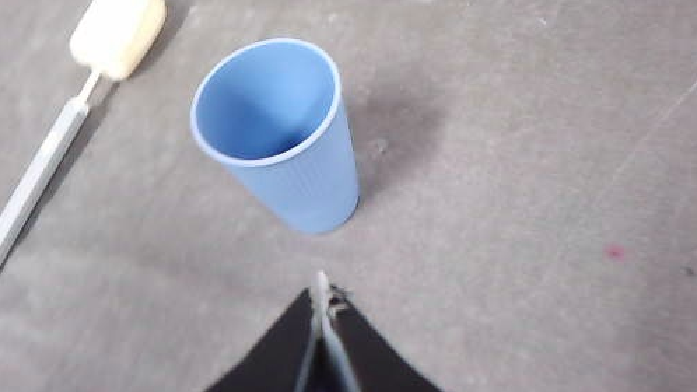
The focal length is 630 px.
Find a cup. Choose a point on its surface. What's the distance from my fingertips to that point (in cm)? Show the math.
Where the fingertips would meet: at (321, 304), depth ≈ 13.4 cm
Cup: at (279, 130), depth ≈ 38.7 cm
Forward = object depth - fingertip depth = 38.7 - 13.4 = 25.3 cm
Right of the fingertips ≈ -2.6 cm
Down from the fingertips ≈ -5.8 cm
Straight-line distance = √(forward² + right² + down²) = √(25.3² + (-2.6)² + (-5.8)²) = 26.1 cm
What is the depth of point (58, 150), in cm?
48.4
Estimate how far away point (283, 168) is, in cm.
31.4
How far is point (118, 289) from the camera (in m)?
0.419
